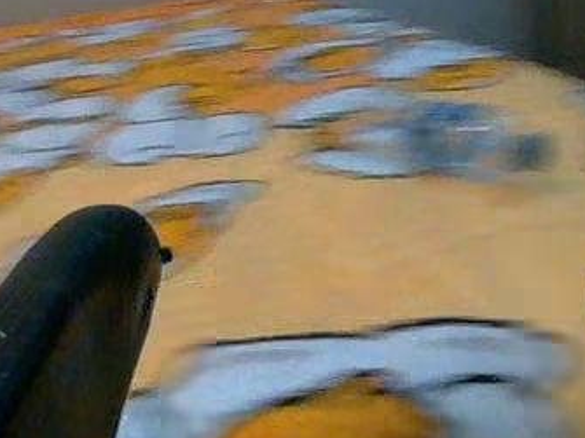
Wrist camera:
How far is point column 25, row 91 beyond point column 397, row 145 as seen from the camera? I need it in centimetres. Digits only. 35.9
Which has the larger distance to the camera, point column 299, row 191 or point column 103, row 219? point column 299, row 191
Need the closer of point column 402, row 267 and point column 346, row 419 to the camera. point column 346, row 419
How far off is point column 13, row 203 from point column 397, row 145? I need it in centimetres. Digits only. 35.1
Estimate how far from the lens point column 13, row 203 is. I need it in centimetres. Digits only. 64.9
